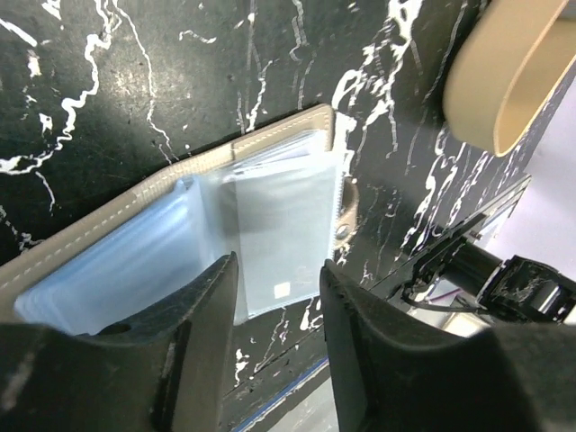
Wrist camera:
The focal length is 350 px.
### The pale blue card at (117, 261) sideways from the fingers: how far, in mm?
Left: 50 mm

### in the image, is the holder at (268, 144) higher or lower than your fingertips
Higher

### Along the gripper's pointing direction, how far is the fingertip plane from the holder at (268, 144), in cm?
4.0 cm

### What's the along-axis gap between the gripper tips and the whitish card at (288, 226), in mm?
20 mm

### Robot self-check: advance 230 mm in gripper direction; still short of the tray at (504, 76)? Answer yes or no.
No

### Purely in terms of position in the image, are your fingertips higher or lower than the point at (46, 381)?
Higher

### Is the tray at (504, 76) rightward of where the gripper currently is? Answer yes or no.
Yes

